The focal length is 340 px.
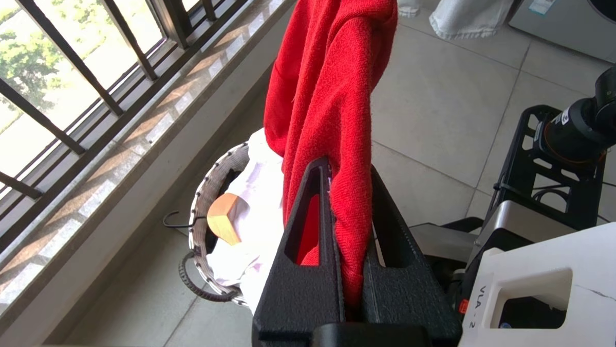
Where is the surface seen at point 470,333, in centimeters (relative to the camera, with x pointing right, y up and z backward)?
(21.8, -21.4, -43.8)

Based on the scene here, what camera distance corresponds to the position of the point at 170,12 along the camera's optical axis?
34.08 inches

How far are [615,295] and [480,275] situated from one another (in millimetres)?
240

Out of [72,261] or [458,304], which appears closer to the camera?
[458,304]

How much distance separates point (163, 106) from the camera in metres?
0.928

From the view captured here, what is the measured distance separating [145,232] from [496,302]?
0.970m

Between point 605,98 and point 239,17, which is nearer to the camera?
point 605,98

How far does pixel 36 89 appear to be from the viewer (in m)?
0.700

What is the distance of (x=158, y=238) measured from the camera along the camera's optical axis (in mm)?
1056

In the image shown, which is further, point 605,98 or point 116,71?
point 116,71

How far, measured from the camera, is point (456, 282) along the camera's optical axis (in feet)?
1.910

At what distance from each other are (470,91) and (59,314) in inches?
59.73

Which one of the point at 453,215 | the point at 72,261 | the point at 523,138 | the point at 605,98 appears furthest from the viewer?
the point at 453,215

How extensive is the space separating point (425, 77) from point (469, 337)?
3.632ft

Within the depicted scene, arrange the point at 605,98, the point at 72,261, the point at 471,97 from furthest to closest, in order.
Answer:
1. the point at 471,97
2. the point at 72,261
3. the point at 605,98

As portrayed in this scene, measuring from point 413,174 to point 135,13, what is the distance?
0.951 meters

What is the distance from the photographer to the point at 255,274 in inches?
26.24

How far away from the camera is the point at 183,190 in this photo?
1121mm

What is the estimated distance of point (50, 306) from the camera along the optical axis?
81.0 centimetres

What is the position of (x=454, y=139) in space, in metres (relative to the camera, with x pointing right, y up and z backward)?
(0.526, 0.120, -1.199)

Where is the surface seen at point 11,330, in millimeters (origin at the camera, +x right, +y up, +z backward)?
(-661, -348, -732)

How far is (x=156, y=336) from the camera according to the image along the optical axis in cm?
93.0

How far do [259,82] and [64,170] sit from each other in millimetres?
714
